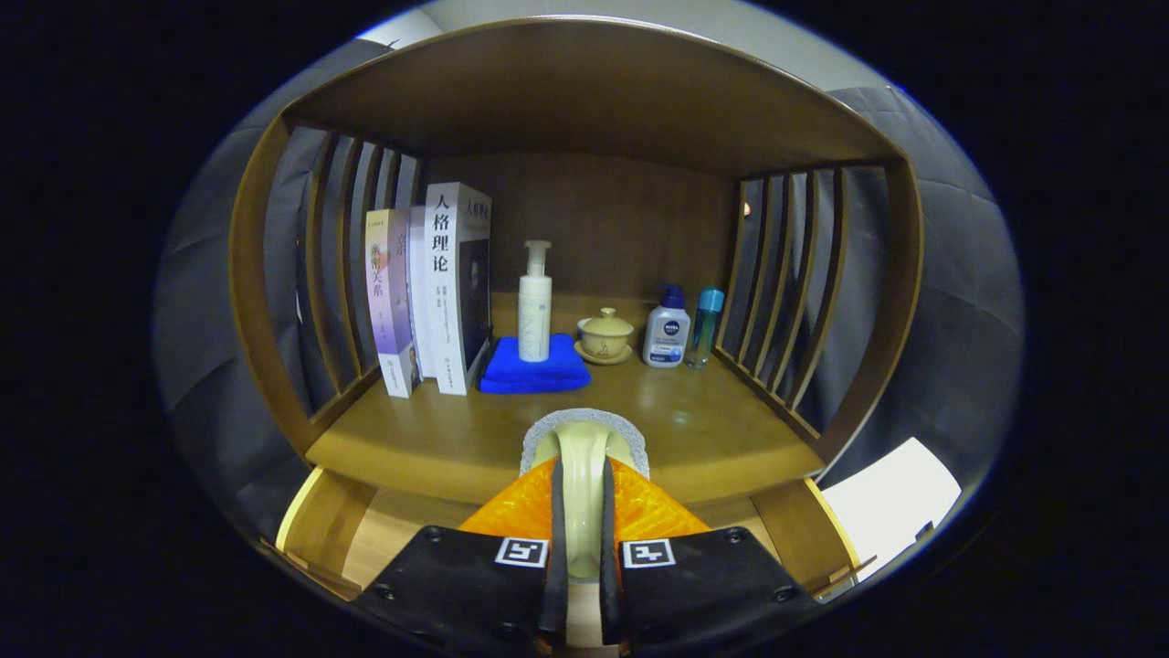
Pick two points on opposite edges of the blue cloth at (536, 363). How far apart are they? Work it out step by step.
True span ≈ 12.4 cm
Edge pixels: (486, 366), (583, 361)
Span in pixels = √((583 − 486)² + (366 − 361)²) = 97 px
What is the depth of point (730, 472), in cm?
23.4
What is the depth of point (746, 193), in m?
0.385
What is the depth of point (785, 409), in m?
0.308
